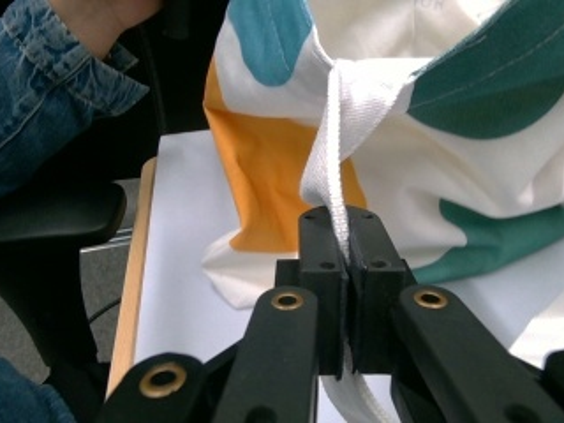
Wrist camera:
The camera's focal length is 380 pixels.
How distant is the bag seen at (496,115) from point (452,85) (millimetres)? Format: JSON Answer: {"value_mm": 54}
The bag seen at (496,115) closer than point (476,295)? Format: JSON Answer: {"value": true}
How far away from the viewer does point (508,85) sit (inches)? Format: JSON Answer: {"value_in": 5.6}
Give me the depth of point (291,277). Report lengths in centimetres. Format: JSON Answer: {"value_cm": 9.1}
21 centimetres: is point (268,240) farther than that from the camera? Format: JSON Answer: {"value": true}
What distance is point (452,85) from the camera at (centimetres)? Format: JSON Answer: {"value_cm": 13.2}
